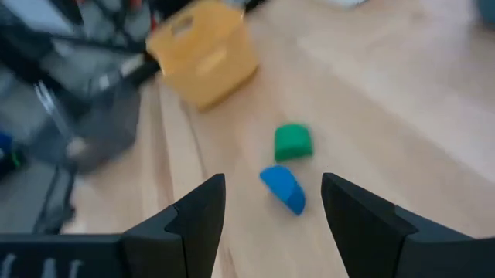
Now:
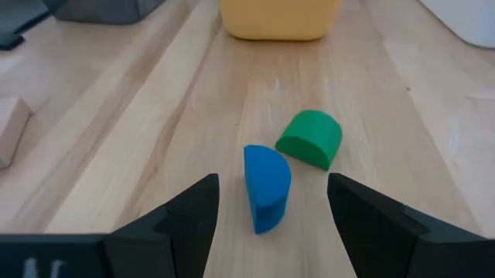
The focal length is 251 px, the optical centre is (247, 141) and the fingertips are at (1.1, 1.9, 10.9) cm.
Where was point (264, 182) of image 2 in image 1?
[282, 186]
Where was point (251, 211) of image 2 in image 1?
[287, 206]
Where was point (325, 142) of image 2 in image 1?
[301, 140]
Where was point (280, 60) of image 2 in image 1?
[242, 102]
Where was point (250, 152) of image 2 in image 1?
[264, 176]
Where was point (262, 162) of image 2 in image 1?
[274, 177]
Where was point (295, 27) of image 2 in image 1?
[236, 76]
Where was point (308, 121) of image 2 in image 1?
[283, 134]
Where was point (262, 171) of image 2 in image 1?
[277, 181]
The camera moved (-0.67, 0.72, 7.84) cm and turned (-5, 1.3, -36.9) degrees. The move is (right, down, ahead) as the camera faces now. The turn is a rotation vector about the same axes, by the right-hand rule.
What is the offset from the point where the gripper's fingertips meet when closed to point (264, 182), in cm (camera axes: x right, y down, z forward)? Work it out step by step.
Match in image 1: (282, 186)
Lens distortion: small
Corrected for the turn = (282, 186) rotated by (5, -1.3, 36.9) degrees = (249, 175)
Parallax in x = 249 − 264 = -15 px
Pixels from centre = 249 − 247 = 2 px
Depth = (focal length × move right − pixels from centre × move ahead) ÷ parallax = (251 × (-0.67) − 2 × 7.84) ÷ (-15) = (-168.17 − 15.68) ÷ (-15) = -183.85 ÷ (-15) = 12.3 cm
Right of the camera = (x − centre x) × depth ÷ focal length = (264 − 247) × 12.3 ÷ 251 = 0.8 cm
Down from the camera = (y − centre y) × depth ÷ focal length = (182 − 141) × 12.3 ÷ 251 = 2.0 cm
From the fingertips = (right, down, depth) − fingertips = (0.8, 2.0, 12.3) − (1.1, 1.9, 10.9) = (-0.3, 0.1, 1.4) cm
Would closing now pinch that exact spot? maybe
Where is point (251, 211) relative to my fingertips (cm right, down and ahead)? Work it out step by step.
Match in image 1: (287, 206)
Lens distortion: small
Corrected for the turn = (287, 206) rotated by (5, -1.3, 36.9) degrees = (242, 193)
Parallax in y = 193 − 211 = -18 px
Pixels from centre = 193 − 141 = 52 px
Depth = (focal length × move down − pixels from centre × move ahead) ÷ parallax = (251 × 0.72 − 52 × 7.84) ÷ (-18) = (180.72 − 407.68) ÷ (-18) = -226.96 ÷ (-18) = 12.6 cm
Right of the camera = (x − centre x) × depth ÷ focal length = (251 − 247) × 12.6 ÷ 251 = 0.2 cm
Down from the camera = (y − centre y) × depth ÷ focal length = (211 − 141) × 12.6 ÷ 251 = 3.5 cm
From the fingertips = (right, down, depth) − fingertips = (0.2, 3.5, 12.6) − (1.1, 1.9, 10.9) = (-0.9, 1.6, 1.7) cm
Would closing now pinch that exact spot? no
